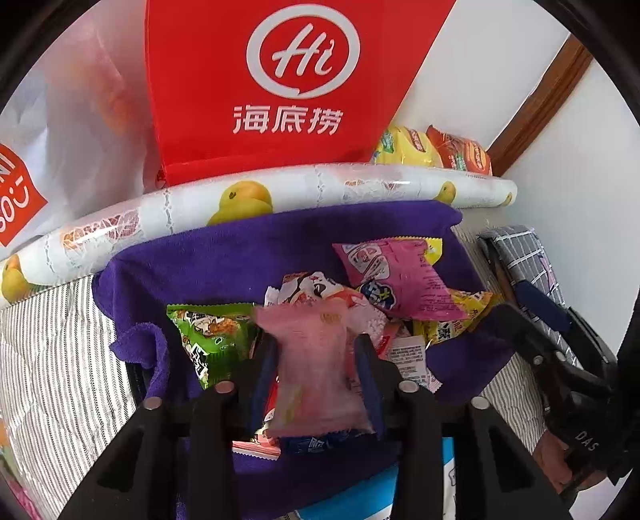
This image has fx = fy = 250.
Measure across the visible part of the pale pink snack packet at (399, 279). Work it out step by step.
Real span ≈ 6.1 cm
Edges: (398, 317), (401, 239)
Apparent span = √((401 − 398)² + (317 − 239)²) = 78 px
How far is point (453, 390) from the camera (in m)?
0.181
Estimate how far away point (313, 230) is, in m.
0.213
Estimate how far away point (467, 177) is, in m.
0.284
